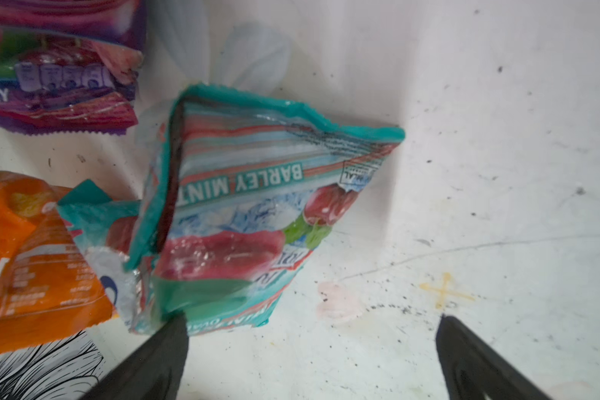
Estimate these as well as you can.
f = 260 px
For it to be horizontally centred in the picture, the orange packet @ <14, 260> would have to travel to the right.
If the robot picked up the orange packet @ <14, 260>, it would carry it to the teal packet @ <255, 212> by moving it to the right in the frame.
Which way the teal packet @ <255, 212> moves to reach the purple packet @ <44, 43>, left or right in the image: left.
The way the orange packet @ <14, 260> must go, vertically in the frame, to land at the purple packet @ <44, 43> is up.
